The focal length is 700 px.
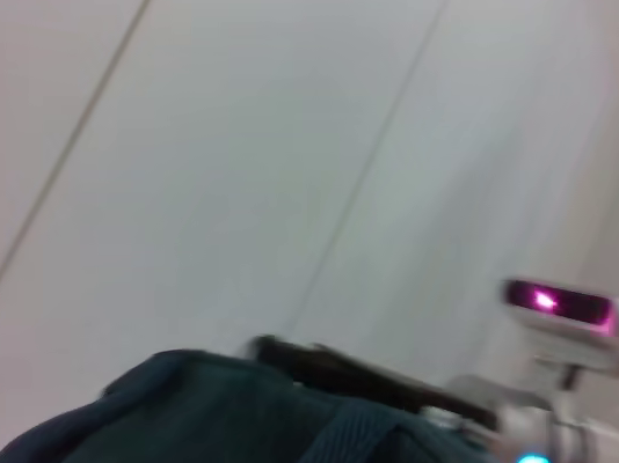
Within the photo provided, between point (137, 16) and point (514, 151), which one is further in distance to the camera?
point (514, 151)

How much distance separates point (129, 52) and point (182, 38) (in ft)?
0.167

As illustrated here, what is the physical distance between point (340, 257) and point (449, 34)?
299 mm

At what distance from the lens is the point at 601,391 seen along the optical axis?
1697 mm

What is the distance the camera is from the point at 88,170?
1.721ft

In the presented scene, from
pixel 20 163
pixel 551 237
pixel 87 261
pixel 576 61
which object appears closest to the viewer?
pixel 20 163

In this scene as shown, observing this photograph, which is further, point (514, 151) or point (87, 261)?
point (514, 151)

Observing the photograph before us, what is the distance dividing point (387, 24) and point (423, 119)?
16.3cm

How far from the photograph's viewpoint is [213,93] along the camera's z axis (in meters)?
0.597

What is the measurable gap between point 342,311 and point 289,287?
135 mm

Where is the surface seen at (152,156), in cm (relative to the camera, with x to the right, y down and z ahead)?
(-12.7, -6.1, 56.8)

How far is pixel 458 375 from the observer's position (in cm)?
129.9

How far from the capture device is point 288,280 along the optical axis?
2.548 feet

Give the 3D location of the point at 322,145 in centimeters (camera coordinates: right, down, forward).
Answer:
(1.4, -9.1, 74.1)

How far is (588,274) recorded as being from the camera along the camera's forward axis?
1.663m

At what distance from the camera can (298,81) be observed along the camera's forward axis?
2.217 feet

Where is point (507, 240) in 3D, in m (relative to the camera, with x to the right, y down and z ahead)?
(0.345, 0.015, 1.252)

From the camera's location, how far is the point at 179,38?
549 mm

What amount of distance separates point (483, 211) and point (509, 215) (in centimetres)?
11.3

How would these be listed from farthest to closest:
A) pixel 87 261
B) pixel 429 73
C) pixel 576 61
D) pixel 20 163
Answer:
pixel 576 61 > pixel 429 73 > pixel 87 261 > pixel 20 163

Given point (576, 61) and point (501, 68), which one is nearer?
point (501, 68)

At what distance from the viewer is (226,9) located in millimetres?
576

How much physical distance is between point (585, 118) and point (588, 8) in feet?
0.804
